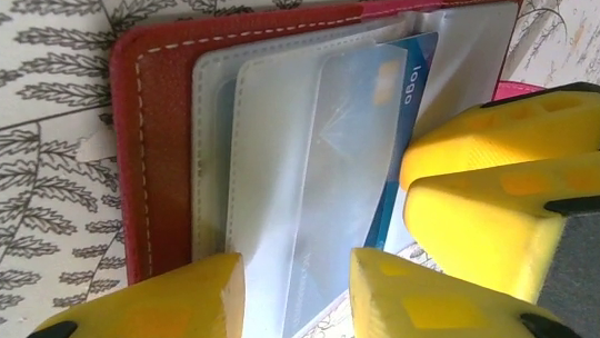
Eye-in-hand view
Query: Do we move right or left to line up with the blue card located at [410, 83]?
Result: right
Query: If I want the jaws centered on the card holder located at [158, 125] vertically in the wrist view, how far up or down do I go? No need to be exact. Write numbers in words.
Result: up by four centimetres
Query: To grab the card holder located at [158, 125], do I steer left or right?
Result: left
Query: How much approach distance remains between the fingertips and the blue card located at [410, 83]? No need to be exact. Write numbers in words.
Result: five centimetres
